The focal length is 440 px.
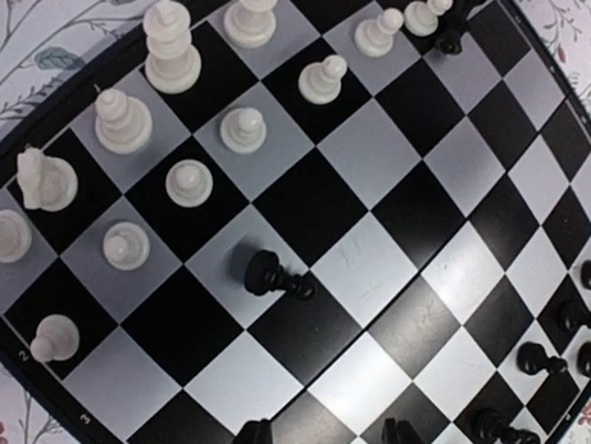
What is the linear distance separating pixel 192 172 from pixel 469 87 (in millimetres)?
123

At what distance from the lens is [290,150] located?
155 mm

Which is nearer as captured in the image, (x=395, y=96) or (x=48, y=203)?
(x=48, y=203)

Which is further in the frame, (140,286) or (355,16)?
(355,16)

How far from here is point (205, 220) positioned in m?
0.15

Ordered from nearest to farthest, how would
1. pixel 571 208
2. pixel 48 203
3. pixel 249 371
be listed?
pixel 48 203, pixel 249 371, pixel 571 208

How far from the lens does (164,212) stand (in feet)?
0.47

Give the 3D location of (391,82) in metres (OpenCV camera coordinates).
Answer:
(0.038, -0.056, 0.165)

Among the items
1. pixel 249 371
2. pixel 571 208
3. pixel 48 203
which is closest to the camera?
pixel 48 203

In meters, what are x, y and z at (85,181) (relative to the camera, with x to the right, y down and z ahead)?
(-0.072, -0.014, 0.138)

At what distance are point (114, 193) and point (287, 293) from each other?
6.9 centimetres

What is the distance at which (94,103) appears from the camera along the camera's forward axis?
0.14 metres

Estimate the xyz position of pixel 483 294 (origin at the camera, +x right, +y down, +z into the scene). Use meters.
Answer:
(0.081, 0.031, 0.174)

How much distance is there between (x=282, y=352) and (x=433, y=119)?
0.11m

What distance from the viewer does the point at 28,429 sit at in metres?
0.14

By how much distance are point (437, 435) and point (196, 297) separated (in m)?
0.12

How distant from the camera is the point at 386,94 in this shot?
16.5 centimetres

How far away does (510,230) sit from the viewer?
17.8 cm

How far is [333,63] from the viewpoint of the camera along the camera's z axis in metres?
0.14

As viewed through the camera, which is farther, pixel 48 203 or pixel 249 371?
pixel 249 371

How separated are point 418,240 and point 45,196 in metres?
0.14

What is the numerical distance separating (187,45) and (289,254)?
78mm

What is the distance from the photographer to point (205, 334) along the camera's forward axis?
147 mm
